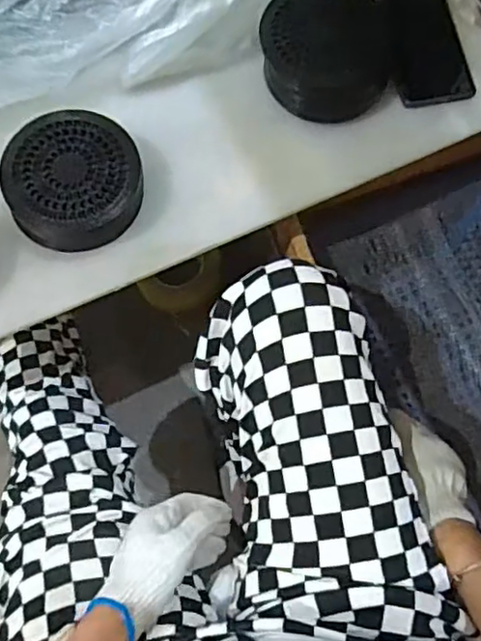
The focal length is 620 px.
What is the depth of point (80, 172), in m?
0.537
